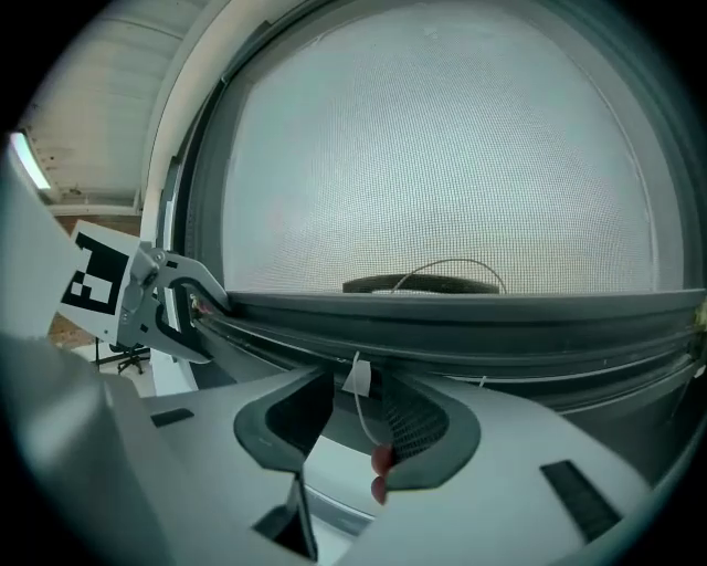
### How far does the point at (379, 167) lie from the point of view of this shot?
16.5 centimeters

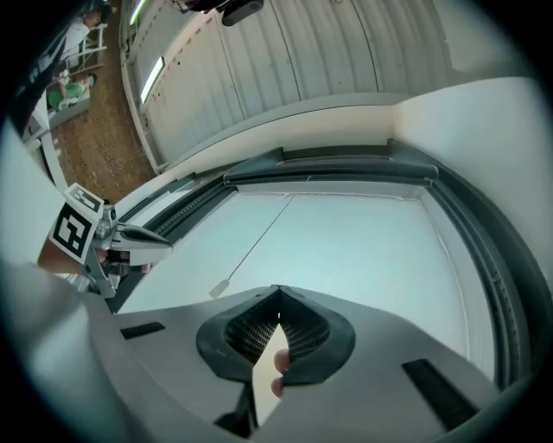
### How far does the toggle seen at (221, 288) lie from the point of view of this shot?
23.1 centimeters

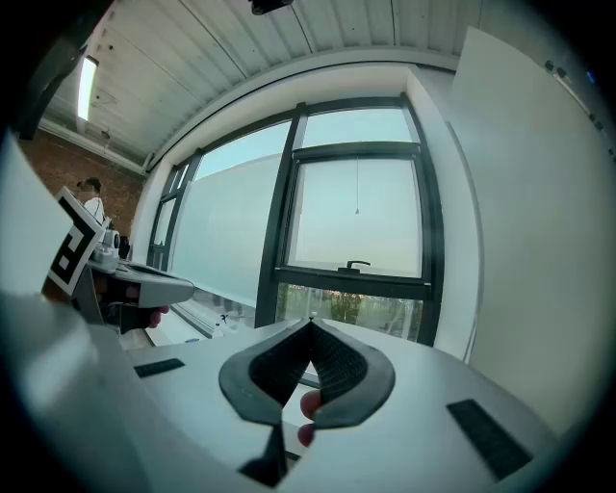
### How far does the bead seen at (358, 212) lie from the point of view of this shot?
81.9 centimeters

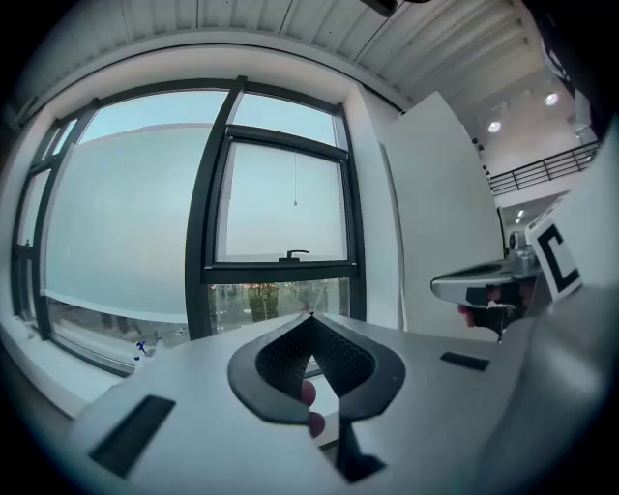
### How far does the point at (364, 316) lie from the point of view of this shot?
83.3 centimeters

